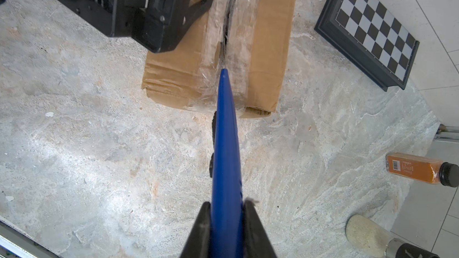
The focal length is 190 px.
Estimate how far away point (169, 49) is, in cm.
12.9
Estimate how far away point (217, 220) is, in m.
0.07
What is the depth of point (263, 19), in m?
0.18
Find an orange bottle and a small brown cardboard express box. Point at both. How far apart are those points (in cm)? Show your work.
Orange bottle: pixel (423, 168), depth ≈ 38.7 cm
Small brown cardboard express box: pixel (171, 83), depth ≈ 15.6 cm
Gap across the image ≈ 48.1 cm
Depth gap = 38.7 - 15.6 = 23.1 cm
Total distance = √(gap across the image² + depth gap²) = √(48.1² + 23.1²) = 53.4 cm
